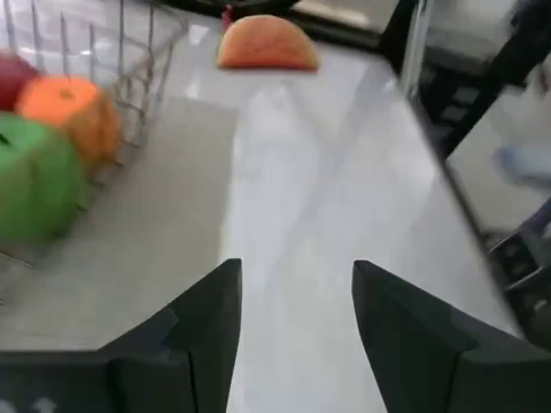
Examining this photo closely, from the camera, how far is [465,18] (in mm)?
655

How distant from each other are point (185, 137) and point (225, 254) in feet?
0.47

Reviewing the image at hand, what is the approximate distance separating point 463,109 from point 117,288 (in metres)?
0.66

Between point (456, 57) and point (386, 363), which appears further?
point (456, 57)

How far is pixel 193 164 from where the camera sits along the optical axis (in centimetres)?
35.8

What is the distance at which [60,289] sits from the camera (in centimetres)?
24.8

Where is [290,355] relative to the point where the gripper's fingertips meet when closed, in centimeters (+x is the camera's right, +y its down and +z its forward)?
(0.4, 8.7, 15.6)

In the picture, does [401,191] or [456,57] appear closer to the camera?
[401,191]

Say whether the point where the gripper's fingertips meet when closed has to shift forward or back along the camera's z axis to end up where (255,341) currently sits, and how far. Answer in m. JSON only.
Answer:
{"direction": "forward", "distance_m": 0.155}

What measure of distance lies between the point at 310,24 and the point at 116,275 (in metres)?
0.50

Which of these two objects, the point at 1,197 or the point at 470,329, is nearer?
the point at 470,329

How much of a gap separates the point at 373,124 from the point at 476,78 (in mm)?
283

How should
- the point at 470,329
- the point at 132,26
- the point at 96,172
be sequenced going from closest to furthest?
the point at 470,329
the point at 96,172
the point at 132,26

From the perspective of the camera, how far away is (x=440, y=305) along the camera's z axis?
76mm

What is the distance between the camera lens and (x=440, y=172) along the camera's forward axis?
46.7 centimetres

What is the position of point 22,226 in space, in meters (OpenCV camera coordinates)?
(-0.155, 0.012, 0.222)

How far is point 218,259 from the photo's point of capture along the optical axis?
0.981 feet

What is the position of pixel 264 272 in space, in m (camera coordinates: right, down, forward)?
(-0.009, 0.054, 0.304)

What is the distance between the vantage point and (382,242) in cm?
36.3

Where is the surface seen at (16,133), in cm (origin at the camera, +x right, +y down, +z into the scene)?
(-15.9, -4.5, 22.2)

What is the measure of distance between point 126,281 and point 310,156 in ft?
0.78

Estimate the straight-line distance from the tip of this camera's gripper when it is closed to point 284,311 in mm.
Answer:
187

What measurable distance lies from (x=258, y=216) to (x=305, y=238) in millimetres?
47

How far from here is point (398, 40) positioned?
62.2cm

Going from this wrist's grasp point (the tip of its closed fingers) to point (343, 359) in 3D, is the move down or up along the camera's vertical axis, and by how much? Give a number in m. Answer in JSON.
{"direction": "down", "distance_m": 0.093}

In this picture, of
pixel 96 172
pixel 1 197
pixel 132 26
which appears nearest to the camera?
pixel 1 197

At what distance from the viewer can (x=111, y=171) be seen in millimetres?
325
